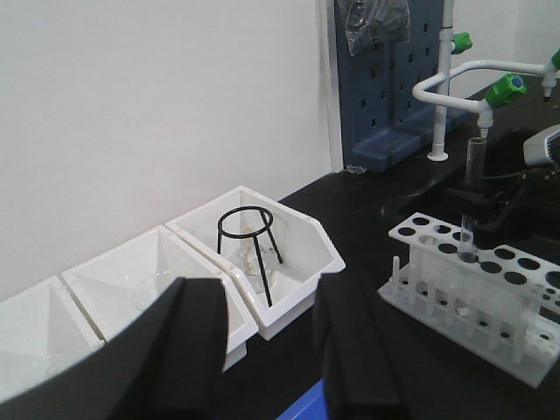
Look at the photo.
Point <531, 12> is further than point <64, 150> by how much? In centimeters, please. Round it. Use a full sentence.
The depth of point <531, 12> minus the depth of point <64, 150> comes out to 73 cm.

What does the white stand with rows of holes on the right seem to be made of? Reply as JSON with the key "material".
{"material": "plastic"}

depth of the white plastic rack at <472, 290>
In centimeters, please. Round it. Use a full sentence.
Looking through the camera, the white plastic rack at <472, 290> is about 55 cm away.

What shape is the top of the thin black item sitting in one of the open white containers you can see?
It is a round ring.

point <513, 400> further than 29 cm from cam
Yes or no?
Yes

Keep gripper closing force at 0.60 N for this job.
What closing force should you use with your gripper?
0.60 N

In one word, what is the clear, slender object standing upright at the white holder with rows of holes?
tube

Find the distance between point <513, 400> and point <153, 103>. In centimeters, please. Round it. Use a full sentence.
distance from point <513, 400> to point <153, 103> is roughly 62 cm

